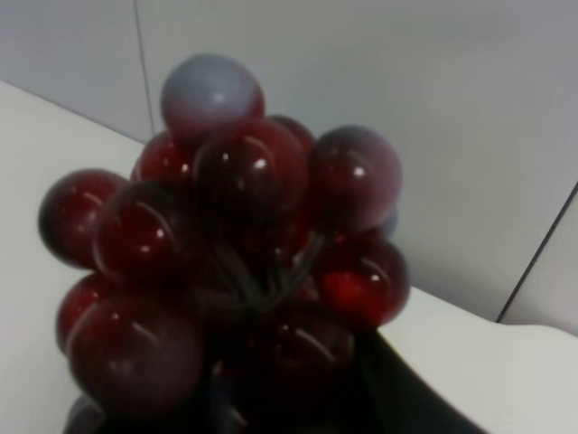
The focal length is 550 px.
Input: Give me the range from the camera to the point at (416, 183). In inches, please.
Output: 16.2 in
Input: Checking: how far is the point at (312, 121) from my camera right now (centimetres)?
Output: 42.1 cm
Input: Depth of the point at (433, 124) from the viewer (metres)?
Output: 0.368 m
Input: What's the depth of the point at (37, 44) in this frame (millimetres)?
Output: 544 mm
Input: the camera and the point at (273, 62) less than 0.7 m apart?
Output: yes
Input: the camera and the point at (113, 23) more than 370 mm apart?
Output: yes
